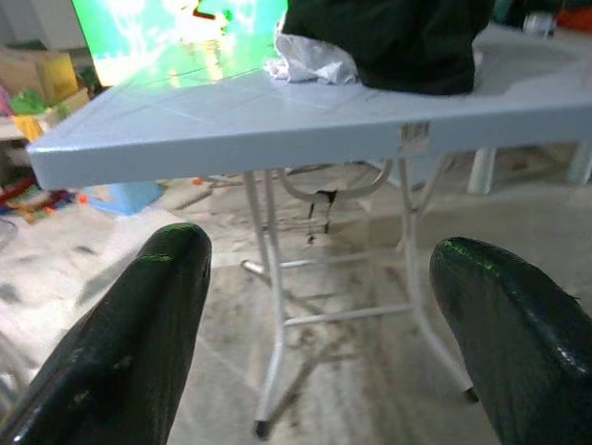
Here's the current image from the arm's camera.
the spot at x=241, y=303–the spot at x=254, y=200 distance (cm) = 49
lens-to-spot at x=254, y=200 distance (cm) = 81
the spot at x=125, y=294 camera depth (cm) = 7
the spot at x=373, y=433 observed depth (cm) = 84
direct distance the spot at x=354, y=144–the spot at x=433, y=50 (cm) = 15
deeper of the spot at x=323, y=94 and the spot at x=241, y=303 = spot at x=241, y=303
